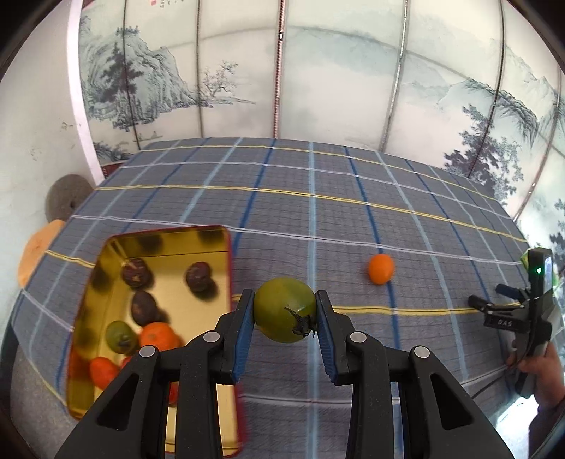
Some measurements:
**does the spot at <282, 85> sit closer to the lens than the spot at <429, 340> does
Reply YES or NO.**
NO

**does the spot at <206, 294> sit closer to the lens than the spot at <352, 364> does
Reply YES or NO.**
NO

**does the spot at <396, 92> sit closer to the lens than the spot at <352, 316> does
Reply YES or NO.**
NO

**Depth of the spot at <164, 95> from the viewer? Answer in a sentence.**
The scene depth at the spot at <164, 95> is 89.0 centimeters.

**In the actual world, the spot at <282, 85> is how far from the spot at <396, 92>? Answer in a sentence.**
The segment joining the spot at <282, 85> and the spot at <396, 92> has a length of 48.3 centimeters.

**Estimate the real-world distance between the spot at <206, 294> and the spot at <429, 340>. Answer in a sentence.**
The segment joining the spot at <206, 294> and the spot at <429, 340> has a length of 27.2 centimeters.

